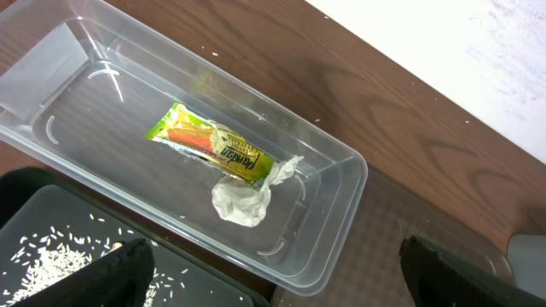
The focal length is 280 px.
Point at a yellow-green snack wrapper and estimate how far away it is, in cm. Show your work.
Pixel: (213, 146)
Opposite edges: (161, 119), (271, 171)
Size in the image = sqrt((271 - 161)**2 + (171 - 119)**2) = 122 px
Real size ~ 13.5 cm
Distance = focal length * real size / size in the image = 280 * 13.5 / 122 = 31.0 cm
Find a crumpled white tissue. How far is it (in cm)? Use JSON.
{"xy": [241, 203], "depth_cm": 28.5}
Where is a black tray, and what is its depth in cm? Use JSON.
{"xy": [51, 212], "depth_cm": 26.5}
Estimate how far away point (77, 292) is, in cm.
6.3
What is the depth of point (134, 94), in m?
0.32
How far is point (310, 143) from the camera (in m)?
0.28
